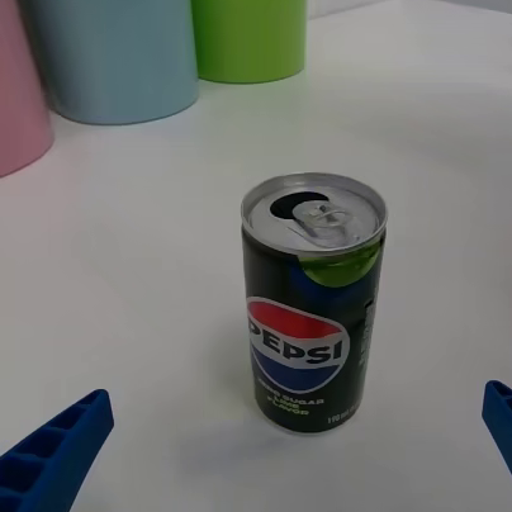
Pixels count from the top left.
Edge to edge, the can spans 4.9 cm.
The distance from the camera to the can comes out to 17.2 cm.
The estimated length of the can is 11.2 cm.
